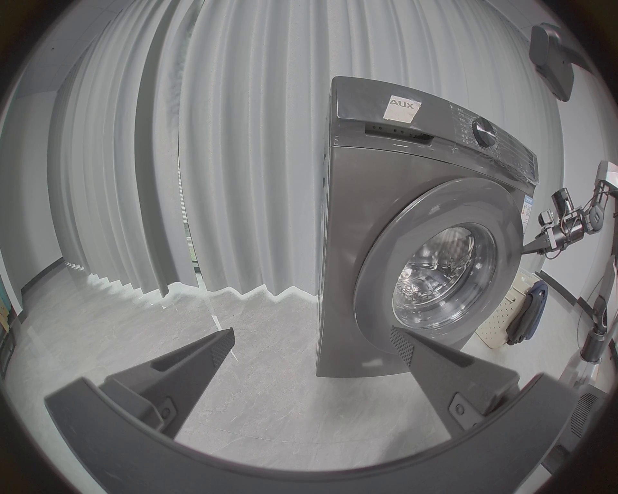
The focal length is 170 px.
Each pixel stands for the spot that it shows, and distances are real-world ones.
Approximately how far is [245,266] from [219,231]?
0.24 meters

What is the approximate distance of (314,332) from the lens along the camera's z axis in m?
0.74

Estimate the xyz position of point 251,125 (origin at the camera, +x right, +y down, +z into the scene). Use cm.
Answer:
(-25.8, -55.1, 64.0)

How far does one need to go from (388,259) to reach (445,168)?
197 mm

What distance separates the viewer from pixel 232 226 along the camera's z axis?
81.1 centimetres

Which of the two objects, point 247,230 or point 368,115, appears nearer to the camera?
point 368,115

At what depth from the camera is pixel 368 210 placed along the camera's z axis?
0.904 feet

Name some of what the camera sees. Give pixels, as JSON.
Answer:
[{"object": "basket", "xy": [497, 320]}]

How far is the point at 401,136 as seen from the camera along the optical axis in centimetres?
21.8

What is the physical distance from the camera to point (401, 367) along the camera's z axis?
48.9 centimetres

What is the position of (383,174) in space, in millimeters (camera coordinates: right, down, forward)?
(122, -118, 247)

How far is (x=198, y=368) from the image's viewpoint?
60mm

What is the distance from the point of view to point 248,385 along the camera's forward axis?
0.49 meters

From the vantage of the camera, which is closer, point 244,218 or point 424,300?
point 424,300

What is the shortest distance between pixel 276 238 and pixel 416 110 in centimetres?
74.3

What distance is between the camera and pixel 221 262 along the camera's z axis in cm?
92.5

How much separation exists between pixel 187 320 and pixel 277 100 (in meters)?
1.18

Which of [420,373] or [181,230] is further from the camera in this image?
[181,230]
